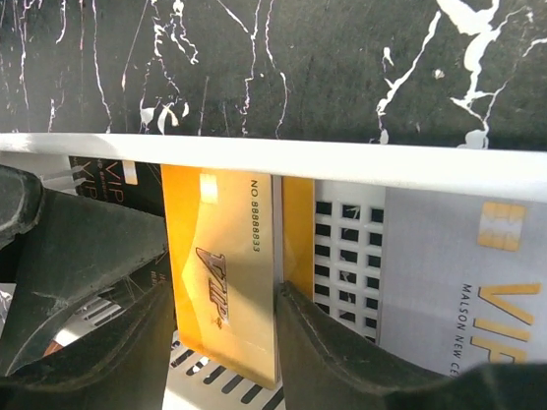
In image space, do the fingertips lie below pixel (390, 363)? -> No.
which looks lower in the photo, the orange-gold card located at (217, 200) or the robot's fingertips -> The robot's fingertips.
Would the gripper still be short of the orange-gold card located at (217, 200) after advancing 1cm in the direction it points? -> Yes.
